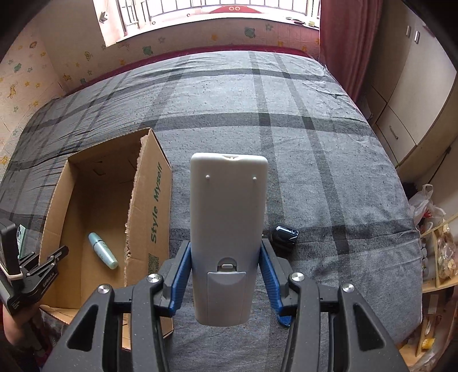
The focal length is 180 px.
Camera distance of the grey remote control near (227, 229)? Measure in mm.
Roughly 92 millimeters.

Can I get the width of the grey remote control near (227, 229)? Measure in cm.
Just about 4.1 centimeters.

